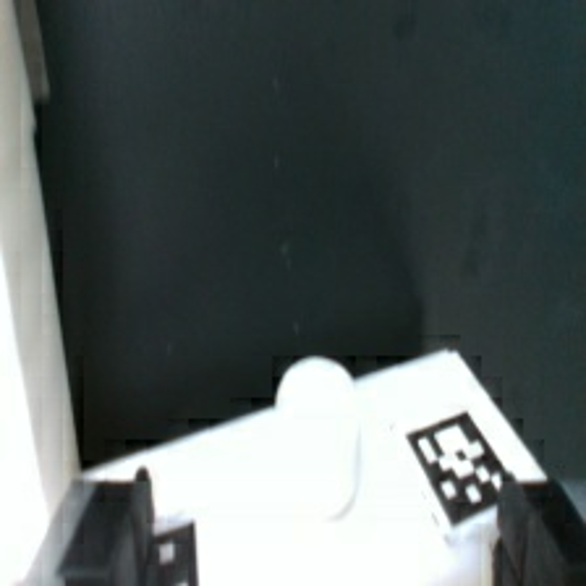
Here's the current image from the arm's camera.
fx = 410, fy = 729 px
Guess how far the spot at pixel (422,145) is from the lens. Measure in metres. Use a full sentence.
The spot at pixel (422,145) lies at roughly 0.130 metres from the camera.
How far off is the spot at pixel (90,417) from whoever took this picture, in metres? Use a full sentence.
The spot at pixel (90,417) appears at a camera distance of 0.114 metres.
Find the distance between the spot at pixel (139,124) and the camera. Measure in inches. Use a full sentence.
Relative to the camera, the spot at pixel (139,124) sits at a depth of 4.1 inches.
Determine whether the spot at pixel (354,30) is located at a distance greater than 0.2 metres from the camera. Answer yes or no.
no
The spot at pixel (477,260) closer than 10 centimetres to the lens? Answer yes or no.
no
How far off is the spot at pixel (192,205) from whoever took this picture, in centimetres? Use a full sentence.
In camera coordinates, the spot at pixel (192,205) has a depth of 11.2 centimetres.
